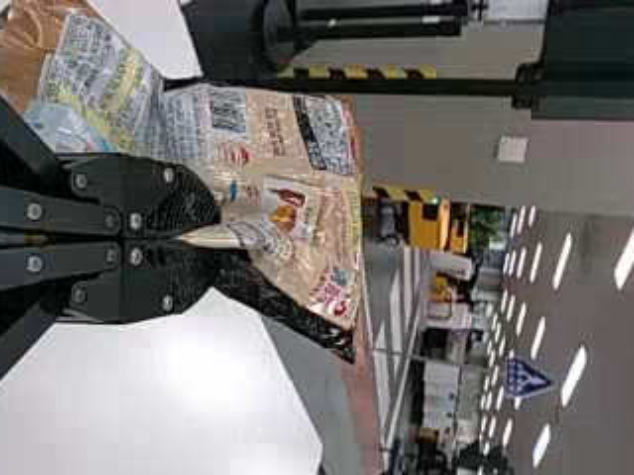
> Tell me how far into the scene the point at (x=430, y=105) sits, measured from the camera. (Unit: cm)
Close to 200.2 centimetres.
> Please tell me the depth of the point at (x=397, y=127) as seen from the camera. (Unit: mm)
The camera is 2132 millimetres from the point at (x=397, y=127).
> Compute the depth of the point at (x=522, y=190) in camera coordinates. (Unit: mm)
Somewhere near 2081 millimetres.
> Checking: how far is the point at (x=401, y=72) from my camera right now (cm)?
Depth: 198.6 centimetres.
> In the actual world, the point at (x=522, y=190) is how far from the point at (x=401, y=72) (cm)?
I'd say 84.2 centimetres.
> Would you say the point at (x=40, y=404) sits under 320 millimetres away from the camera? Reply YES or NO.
NO
